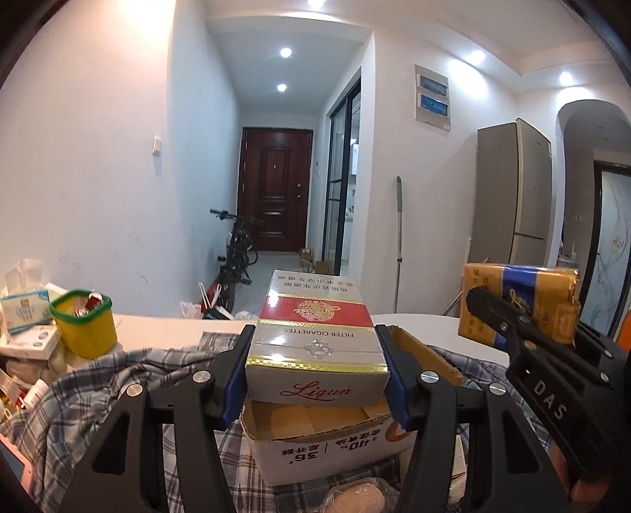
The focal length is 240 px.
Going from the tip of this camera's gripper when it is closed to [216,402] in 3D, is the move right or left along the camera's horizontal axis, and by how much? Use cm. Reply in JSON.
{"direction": "left", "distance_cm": 3.1}

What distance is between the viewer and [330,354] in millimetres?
91

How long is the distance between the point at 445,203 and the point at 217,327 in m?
1.722

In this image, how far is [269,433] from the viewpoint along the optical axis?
0.224 m

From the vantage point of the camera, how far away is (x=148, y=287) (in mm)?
1062

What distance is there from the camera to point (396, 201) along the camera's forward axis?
4.973 feet

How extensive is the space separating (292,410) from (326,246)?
2.973 meters

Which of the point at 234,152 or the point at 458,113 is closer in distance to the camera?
the point at 458,113

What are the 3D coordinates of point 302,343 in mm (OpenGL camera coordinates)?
(-5, -31, -95)

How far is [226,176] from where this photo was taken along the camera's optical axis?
2903 mm

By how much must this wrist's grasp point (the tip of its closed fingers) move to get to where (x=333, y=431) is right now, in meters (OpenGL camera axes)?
(0.014, -0.091, -0.024)

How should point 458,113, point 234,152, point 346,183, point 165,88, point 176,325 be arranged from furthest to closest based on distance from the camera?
point 234,152
point 346,183
point 458,113
point 165,88
point 176,325

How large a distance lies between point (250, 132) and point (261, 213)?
57.22 inches

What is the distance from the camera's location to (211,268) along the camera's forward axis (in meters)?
2.432

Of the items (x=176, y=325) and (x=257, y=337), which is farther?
(x=176, y=325)

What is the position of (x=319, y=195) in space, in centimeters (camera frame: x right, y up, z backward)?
(6.3, 104.2, -344.8)

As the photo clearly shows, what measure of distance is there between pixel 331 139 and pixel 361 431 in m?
3.295

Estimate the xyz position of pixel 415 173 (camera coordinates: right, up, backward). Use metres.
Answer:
(0.690, 0.643, -1.484)

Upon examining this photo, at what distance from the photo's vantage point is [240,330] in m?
0.456

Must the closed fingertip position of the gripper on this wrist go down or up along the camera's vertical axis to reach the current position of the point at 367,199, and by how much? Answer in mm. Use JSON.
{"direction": "up", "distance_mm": 472}

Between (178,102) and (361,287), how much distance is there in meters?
1.751

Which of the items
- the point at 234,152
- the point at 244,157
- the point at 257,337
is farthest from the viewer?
the point at 244,157

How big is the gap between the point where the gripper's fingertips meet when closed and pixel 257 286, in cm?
266.3

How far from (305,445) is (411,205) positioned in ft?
5.388

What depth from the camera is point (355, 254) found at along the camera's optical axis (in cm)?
177.1

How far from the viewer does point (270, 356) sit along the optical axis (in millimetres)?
85

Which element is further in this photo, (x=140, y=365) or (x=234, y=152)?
(x=234, y=152)
